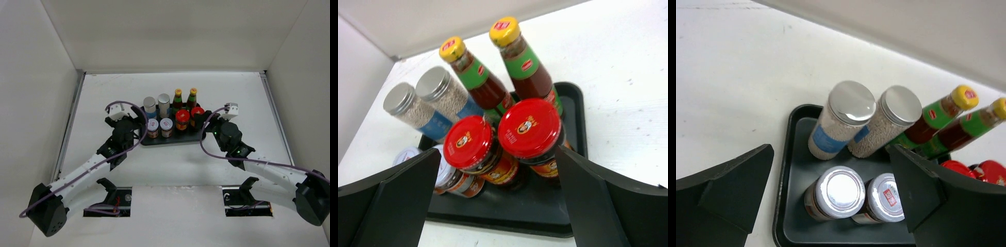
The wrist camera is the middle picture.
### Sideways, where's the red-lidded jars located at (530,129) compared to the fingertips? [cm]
3.1 to the right

